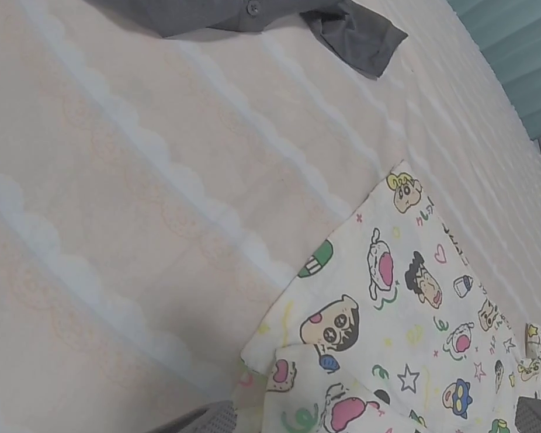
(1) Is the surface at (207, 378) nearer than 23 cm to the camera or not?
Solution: Yes.
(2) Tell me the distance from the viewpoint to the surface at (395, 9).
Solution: Approx. 47.4 cm.
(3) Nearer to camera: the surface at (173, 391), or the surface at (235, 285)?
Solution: The surface at (173, 391).
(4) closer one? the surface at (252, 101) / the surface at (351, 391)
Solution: The surface at (351, 391).
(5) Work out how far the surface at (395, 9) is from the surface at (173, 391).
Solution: Approx. 63.1 cm.
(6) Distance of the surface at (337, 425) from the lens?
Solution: Approx. 15.9 cm.
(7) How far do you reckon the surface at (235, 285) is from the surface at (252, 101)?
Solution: Approx. 13.7 cm.
